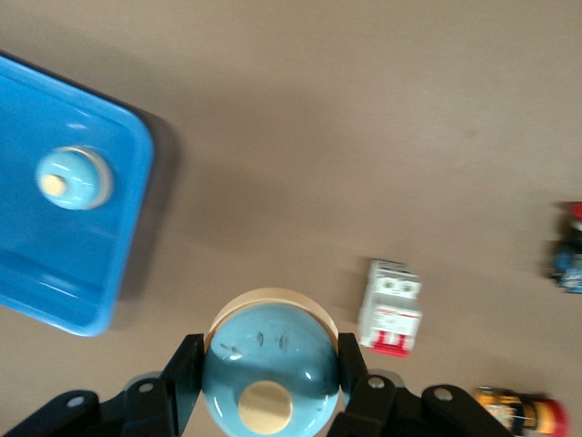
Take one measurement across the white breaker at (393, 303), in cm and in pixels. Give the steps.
Actual size ≈ 8.6 cm
Endpoints: (382, 352), (402, 264)
Size in the image = √((402 - 382)² + (352 - 264)²) = 90 px
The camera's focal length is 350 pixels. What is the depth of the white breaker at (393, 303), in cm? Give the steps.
Distance = focal length × actual size / size in the image = 350 × 8.6 / 90 = 33.4 cm
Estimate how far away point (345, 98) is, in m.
0.317
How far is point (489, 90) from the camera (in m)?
0.300
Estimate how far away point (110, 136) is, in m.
0.350
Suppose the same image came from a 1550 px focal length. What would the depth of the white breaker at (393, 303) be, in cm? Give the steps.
Distance = focal length × actual size / size in the image = 1550 × 8.6 / 90 = 148.1 cm
